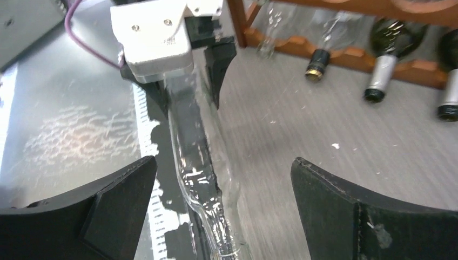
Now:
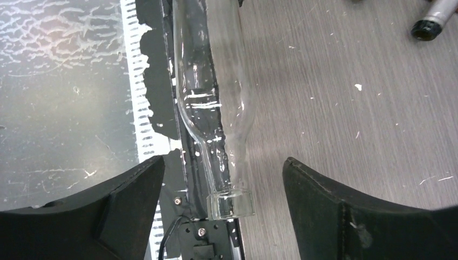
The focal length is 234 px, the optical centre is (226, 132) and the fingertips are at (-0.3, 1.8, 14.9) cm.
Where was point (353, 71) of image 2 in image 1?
[328, 133]
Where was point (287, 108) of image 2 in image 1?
[278, 172]
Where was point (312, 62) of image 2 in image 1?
[292, 131]
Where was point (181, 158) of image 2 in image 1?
[190, 231]
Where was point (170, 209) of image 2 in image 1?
out of view
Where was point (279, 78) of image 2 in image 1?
[267, 148]
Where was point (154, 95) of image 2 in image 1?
[163, 176]
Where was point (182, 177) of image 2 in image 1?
[191, 251]
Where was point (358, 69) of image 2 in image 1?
[332, 131]
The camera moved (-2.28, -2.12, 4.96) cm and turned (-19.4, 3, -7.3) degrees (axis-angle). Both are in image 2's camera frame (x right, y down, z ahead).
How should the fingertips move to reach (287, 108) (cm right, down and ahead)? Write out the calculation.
Same point in image 1: (278, 172)
Lens distortion: small
Without the rotation = (278, 172) rotated by (19.4, -3, 7.3) degrees = (265, 98)
Shift in x = 265 - 287 = -22 px
Pixels from centre = 265 - 226 = 39 px
Depth = (focal length * move right - pixels from centre * move ahead) / shift = (234 * (-2.28) - 39 * 4.96) / (-22) = (-533.52 - 193.44) / (-22) = -726.96 / (-22) = 33.0 cm
Right of the camera: about 8.7 cm
Down from the camera: about -3.5 cm
Offset = (right, down, depth) - fingertips = (8.7, -3.5, 33.0) - (-0.3, 1.8, 14.9) = (9.0, -5.3, 18.1) cm
Would closing now pinch that exact spot? no
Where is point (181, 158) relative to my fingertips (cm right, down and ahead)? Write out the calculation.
Same point in image 1: (190, 231)
Lens distortion: small
Without the rotation = (190, 231) rotated by (19.4, -3, 7.3) degrees = (174, 142)
Shift in y = 142 - 158 = -16 px
Pixels from centre = 142 - 132 = 10 px
Depth = (focal length * move down - pixels from centre * move ahead) / shift = (234 * (-2.12) - 10 * 4.96) / (-16) = (-496.08 - 49.6) / (-16) = -545.68 / (-16) = 34.1 cm
Right of the camera = (x - centre x) * depth / focal length = (181 - 226) * 34.1 / 234 = -6.6 cm
Down from the camera = (y - centre y) * depth / focal length = (158 - 132) * 34.1 / 234 = 3.8 cm
Offset = (right, down, depth) - fingertips = (-6.6, 3.8, 34.1) - (-0.3, 1.8, 14.9) = (-6.3, 2.0, 19.2) cm
Would closing now pinch that exact spot? no
